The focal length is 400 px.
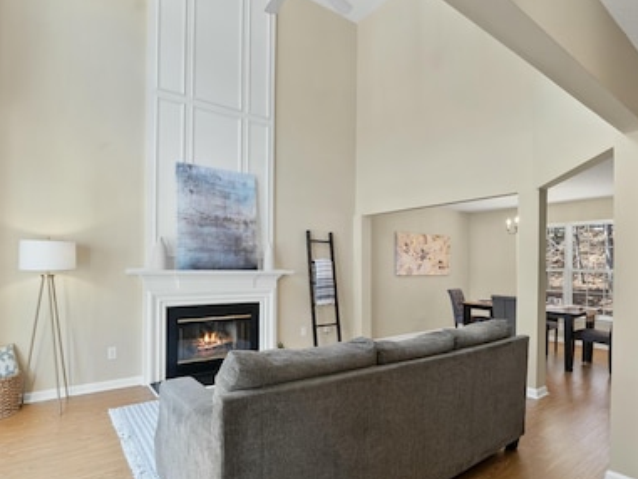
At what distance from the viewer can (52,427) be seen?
10.0 ft

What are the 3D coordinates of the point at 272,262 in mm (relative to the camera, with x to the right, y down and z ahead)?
(-573, 314, 5011)

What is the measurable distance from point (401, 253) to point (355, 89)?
2.68m

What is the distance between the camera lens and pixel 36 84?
3.89 m

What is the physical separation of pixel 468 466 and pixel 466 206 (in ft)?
19.0

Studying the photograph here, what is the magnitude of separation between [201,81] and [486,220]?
226 inches

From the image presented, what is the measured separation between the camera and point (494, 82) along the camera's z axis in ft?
14.1

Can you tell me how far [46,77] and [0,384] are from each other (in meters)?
2.79

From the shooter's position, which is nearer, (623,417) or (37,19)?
(623,417)

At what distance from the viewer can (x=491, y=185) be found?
13.9ft

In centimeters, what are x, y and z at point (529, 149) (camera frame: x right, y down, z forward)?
(209, -86, 390)

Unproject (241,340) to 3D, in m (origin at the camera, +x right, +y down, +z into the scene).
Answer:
(-0.94, 1.29, 4.88)

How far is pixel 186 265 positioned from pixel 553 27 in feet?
12.9

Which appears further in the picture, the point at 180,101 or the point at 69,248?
the point at 180,101

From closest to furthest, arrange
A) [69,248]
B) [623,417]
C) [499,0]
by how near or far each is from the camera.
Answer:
[499,0] < [623,417] < [69,248]

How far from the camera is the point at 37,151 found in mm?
3852

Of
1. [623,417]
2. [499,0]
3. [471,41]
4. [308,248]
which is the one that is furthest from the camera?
[308,248]

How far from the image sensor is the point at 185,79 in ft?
15.3

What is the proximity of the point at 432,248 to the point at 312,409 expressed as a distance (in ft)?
19.8

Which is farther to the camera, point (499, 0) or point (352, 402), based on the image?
point (352, 402)

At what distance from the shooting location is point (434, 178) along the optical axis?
15.9ft

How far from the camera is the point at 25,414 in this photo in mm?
3341

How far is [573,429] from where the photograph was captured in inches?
116
